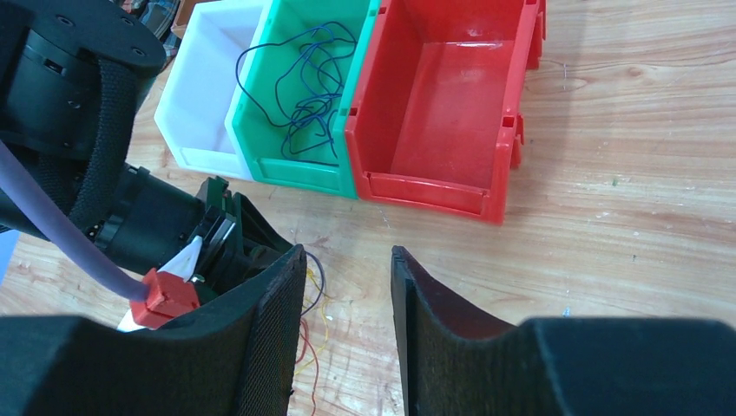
Looking through the camera, the spot at x=636, y=224 is about 10.1 in away.
Of the spot at x=390, y=70 and the spot at x=112, y=277, the camera is farther from the spot at x=390, y=70.
The spot at x=607, y=33 appears at a camera distance of 11.6 in.
In camera coordinates, the spot at x=522, y=110 has a depth of 12.2 in.
The camera sees the spot at x=344, y=362 at a depth of 12.7 in.
The picture puts the spot at x=571, y=155 at a depth of 11.2 in.
